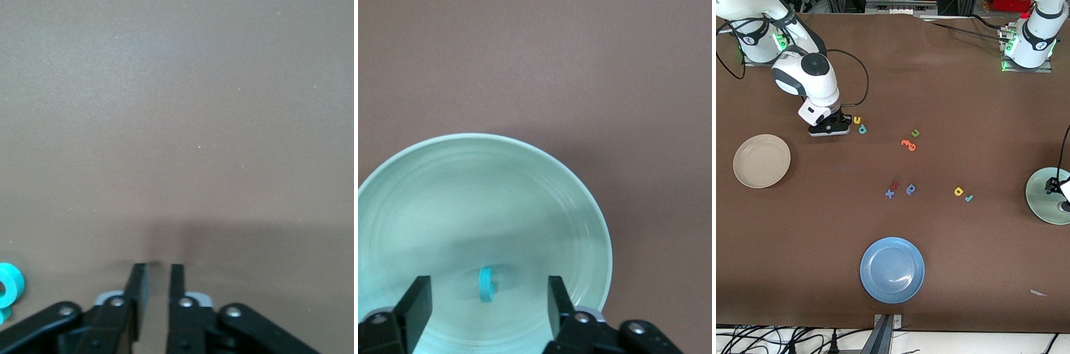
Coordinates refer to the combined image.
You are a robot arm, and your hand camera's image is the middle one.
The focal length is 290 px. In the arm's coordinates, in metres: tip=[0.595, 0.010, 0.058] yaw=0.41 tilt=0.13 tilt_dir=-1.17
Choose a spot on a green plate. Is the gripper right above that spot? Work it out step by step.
Green plate: at (417, 207)
Where the gripper would land: (494, 243)
Offset right in the picture: about -0.057 m
Offset up in the picture: about 0.030 m
Picture right, in the arm's axes = (cos(yaw), sin(yaw)) = (cos(0.41), sin(0.41)) = (0.917, 0.399)
Picture up, in the arm's axes = (-sin(yaw), cos(yaw)) = (-0.399, 0.917)
Move = offset right * picture right + offset up * picture up = -0.057 * (0.917, 0.399) + 0.030 * (-0.399, 0.917) = (-0.064, 0.005) m
Goal = tip + move = (0.595, 0.010) + (-0.064, 0.005) = (0.531, 0.015) m
Distance to move = sqrt((-0.064)^2 + 0.005^2) = 0.064 m
Lined up (within 0.02 m)? 0.064 >= 0.02, so no
